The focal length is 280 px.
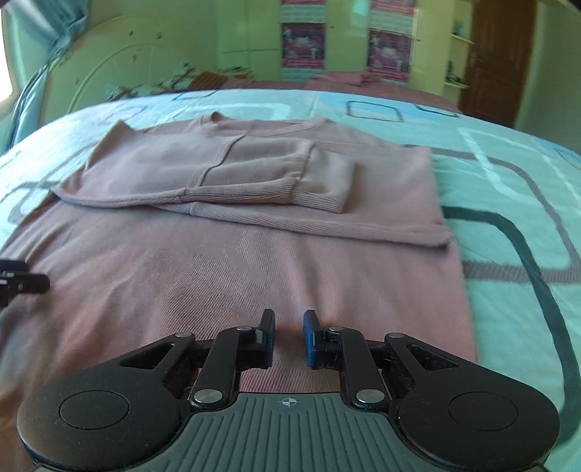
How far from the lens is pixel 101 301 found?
0.165 metres

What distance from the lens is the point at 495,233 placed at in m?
0.227

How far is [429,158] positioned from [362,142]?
0.094m

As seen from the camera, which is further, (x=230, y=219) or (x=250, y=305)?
(x=230, y=219)

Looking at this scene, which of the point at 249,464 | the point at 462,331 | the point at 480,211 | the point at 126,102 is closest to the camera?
the point at 249,464

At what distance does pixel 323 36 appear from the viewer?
1896 millimetres

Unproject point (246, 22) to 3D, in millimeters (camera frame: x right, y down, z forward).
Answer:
(-387, -1905, 1893)

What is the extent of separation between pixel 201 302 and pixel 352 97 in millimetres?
526

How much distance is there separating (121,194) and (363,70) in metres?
2.402

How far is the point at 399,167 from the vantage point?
0.984 ft

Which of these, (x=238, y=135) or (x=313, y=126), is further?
(x=313, y=126)

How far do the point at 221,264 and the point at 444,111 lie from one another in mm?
603

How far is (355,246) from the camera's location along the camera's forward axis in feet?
0.686

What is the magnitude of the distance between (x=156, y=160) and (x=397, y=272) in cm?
28.9

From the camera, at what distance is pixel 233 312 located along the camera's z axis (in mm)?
165

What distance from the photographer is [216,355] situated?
74 mm

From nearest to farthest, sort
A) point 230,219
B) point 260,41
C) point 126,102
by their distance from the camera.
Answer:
point 230,219
point 126,102
point 260,41

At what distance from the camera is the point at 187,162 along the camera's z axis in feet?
0.966

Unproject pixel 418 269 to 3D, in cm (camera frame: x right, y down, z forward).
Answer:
(9.6, 2.4, 18.9)

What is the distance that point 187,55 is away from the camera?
1.652 meters

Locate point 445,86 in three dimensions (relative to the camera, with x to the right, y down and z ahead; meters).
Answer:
(1.480, -1.456, 2.056)

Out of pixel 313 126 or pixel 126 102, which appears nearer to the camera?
pixel 313 126

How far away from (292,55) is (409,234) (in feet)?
8.024
